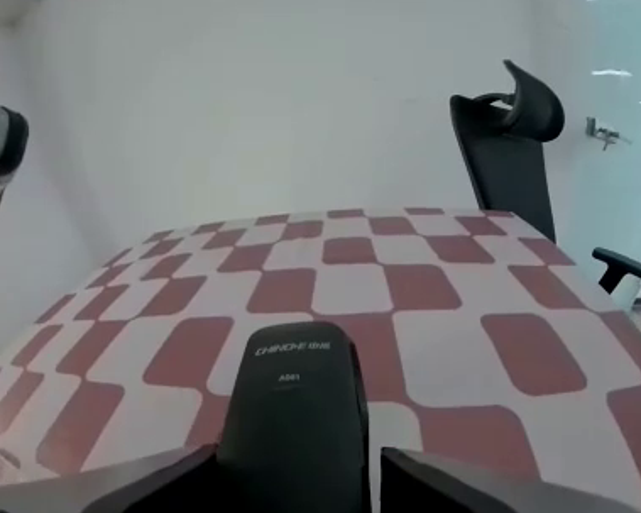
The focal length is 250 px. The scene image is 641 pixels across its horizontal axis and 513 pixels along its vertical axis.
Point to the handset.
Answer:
[295,447]

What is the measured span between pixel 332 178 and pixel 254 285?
2.670 ft

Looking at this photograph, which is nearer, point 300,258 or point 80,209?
point 300,258

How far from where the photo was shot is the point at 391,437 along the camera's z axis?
0.113 meters

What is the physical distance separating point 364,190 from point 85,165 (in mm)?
1274

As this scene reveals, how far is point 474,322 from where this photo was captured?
192 mm

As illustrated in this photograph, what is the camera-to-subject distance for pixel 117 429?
117 mm

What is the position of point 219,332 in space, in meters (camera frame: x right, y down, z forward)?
(-0.089, 0.064, 0.205)

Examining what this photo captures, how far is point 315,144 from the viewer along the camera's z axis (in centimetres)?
95.8

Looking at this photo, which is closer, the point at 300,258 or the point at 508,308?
the point at 508,308

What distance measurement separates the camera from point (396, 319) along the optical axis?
20.4cm

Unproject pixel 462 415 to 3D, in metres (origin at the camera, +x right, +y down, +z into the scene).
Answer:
(0.085, 0.087, 0.120)

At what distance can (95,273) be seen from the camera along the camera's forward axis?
398 mm

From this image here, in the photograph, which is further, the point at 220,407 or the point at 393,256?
the point at 393,256

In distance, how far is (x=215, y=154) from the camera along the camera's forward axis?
970mm

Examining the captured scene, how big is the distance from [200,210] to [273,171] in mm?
362

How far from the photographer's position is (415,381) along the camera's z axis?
0.478ft

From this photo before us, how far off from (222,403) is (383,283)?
184 mm
